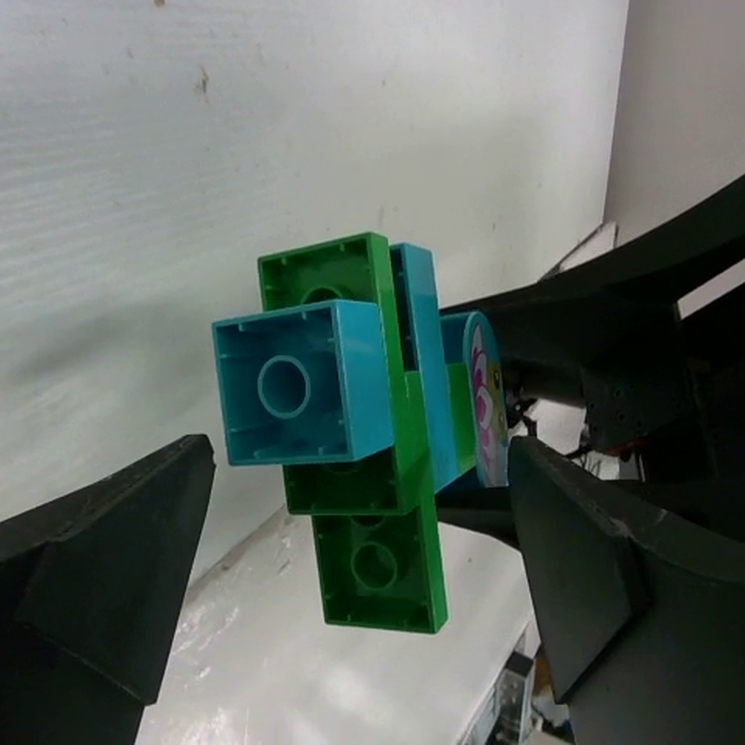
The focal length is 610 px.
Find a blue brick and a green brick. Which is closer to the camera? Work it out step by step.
Blue brick: pixel (303, 371), depth ≈ 12.3 cm
Green brick: pixel (461, 407), depth ≈ 17.6 cm
Depths: 12.3 < 17.6
Closer to the camera: blue brick
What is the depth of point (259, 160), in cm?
22.5
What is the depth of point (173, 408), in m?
0.217
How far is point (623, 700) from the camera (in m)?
0.081
